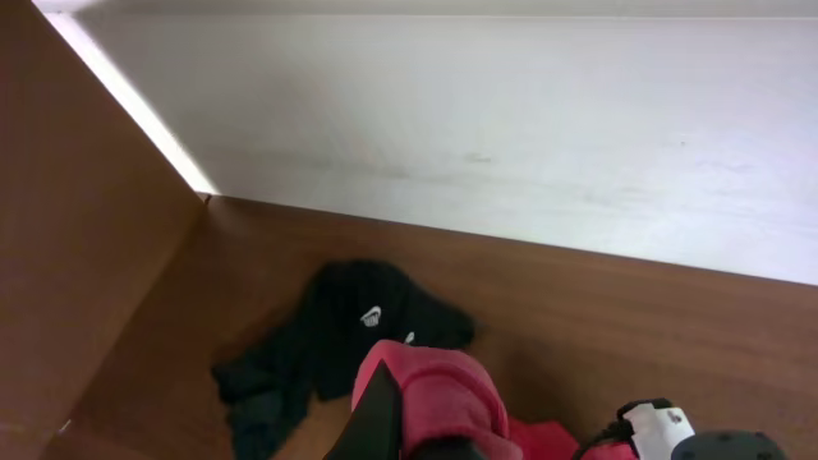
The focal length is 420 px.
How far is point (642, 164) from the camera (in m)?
0.460
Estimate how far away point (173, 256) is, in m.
0.731
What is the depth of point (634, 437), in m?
0.330
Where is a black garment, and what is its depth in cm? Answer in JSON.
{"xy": [364, 306], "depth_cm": 59.2}
